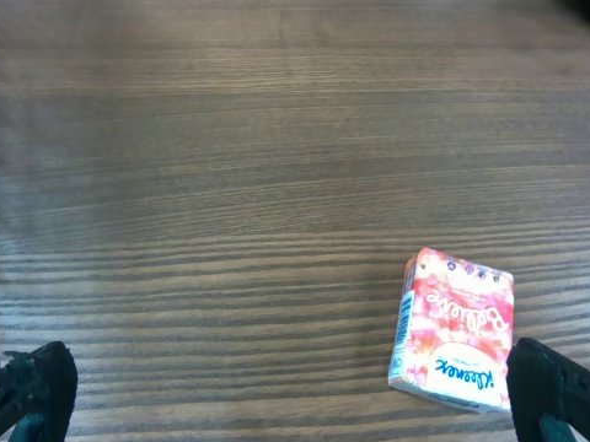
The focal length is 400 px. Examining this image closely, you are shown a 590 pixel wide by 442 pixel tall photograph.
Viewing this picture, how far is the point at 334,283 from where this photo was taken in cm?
23.3

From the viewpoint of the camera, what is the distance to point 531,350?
0.081 m

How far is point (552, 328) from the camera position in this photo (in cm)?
23.3

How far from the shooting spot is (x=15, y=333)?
0.201 metres

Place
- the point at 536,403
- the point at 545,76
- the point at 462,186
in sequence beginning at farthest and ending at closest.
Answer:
the point at 545,76 → the point at 462,186 → the point at 536,403

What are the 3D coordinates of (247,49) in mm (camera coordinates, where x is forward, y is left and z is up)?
(321, 38, 138)

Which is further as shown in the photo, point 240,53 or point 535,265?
point 240,53

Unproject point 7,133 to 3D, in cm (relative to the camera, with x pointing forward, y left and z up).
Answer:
(25.9, 18.6, 5.7)

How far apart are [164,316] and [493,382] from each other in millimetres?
169

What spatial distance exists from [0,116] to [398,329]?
28.6cm

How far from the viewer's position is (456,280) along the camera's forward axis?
0.695 ft

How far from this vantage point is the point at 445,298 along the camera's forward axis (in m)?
0.207

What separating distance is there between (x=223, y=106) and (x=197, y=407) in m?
0.198

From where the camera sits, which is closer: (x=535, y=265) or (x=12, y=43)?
(x=535, y=265)

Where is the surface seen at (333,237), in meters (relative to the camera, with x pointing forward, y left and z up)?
(0.247, -0.024, -0.010)

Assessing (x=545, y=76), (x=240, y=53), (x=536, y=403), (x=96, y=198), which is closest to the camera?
(x=536, y=403)

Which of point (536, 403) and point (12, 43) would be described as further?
point (12, 43)

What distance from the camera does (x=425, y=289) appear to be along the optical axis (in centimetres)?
20.8

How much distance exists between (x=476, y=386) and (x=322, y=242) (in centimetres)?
11.1

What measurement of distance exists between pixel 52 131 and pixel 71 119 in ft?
0.049

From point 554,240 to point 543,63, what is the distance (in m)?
0.189

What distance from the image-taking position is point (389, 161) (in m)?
0.281

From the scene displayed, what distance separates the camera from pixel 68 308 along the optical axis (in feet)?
0.689
